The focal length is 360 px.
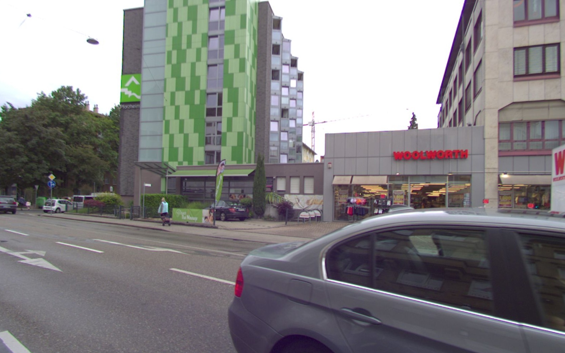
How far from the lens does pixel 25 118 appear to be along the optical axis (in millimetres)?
46630

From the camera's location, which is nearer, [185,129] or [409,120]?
[185,129]

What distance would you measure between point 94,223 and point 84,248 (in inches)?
623

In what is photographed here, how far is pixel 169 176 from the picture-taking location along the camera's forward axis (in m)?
28.7

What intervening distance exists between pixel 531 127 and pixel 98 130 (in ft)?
210

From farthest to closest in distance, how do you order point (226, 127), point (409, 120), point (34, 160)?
point (409, 120) > point (34, 160) > point (226, 127)

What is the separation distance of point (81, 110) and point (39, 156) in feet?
54.5

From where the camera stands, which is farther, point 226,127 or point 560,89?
point 226,127

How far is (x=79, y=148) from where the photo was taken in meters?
59.1

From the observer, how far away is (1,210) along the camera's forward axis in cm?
2986

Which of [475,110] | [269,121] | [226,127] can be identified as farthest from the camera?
[269,121]

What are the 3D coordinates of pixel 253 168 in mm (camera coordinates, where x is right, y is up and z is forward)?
(-2381, 610, 28372)

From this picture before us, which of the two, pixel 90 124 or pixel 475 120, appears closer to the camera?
pixel 475 120

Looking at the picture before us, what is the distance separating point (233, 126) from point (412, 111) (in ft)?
155

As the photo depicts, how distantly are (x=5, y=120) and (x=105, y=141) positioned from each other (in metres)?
14.9

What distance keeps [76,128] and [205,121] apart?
36.6 meters

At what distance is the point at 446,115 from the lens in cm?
4033

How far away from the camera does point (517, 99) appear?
2076 cm

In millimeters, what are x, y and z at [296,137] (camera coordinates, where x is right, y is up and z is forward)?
(1732, 5059, 47855)

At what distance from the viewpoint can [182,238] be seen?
1429cm

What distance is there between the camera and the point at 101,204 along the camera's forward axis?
106ft

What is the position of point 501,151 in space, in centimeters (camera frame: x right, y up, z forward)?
(1213, 132, 2080)

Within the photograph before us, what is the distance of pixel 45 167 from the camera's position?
46240 mm
